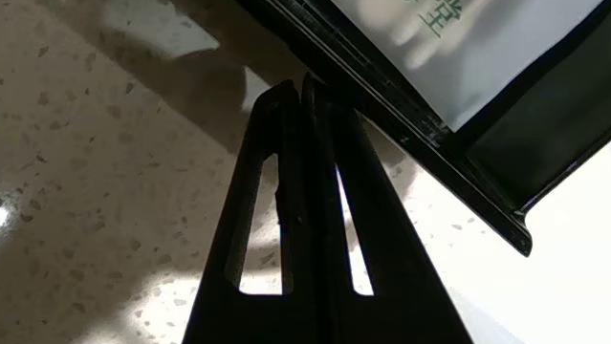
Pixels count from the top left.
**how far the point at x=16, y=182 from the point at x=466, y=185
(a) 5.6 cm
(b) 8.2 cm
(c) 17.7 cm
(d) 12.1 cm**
(d)

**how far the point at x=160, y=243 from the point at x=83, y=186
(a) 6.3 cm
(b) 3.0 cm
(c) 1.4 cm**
(b)

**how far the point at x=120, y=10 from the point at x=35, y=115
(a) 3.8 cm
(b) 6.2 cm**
(a)

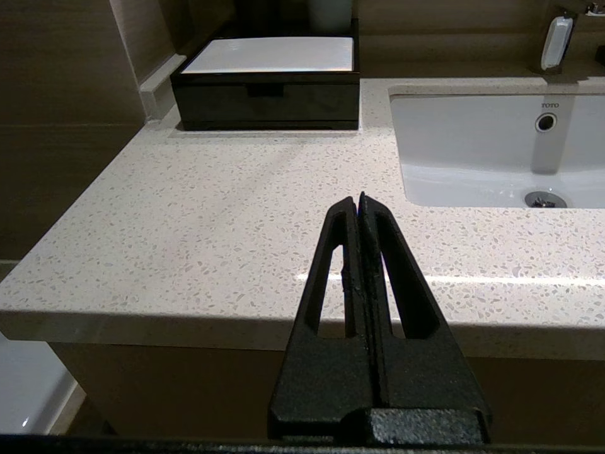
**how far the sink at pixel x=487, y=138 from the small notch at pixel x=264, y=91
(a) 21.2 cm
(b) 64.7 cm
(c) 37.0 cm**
(c)

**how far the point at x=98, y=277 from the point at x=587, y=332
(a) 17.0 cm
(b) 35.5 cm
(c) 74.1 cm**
(b)

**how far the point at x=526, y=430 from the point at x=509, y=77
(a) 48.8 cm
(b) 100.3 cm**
(a)

